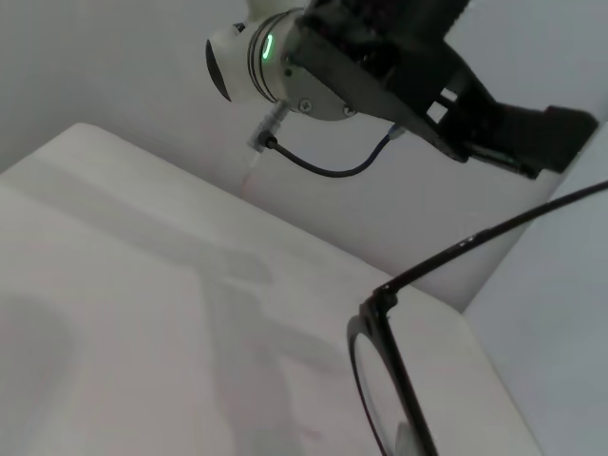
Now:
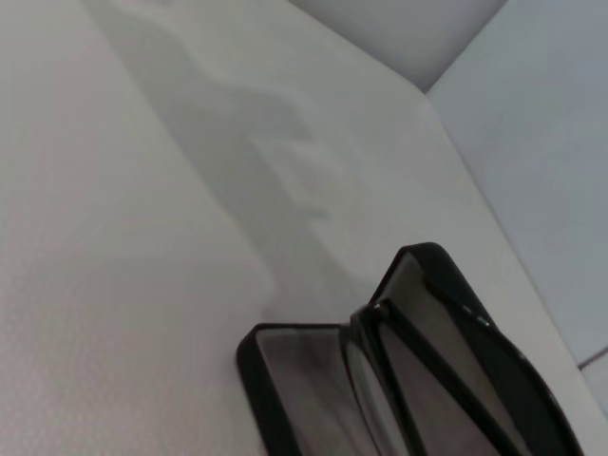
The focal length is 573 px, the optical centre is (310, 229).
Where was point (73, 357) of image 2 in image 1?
out of view
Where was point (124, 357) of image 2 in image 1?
out of view
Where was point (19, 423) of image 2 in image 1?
out of view
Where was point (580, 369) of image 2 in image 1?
out of view
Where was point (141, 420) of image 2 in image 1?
out of view
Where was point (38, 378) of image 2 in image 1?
out of view
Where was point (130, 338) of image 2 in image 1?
out of view
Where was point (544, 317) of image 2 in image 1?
out of view
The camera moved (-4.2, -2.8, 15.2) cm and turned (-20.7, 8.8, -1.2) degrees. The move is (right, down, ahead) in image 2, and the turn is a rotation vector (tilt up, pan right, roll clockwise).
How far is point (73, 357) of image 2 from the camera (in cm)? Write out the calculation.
Match in image 1: out of view, so can't triangulate
Depth by eye: about 16.8 cm
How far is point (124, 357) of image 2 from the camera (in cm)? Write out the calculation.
Match in image 1: out of view, so can't triangulate
Depth by eye: about 17.8 cm
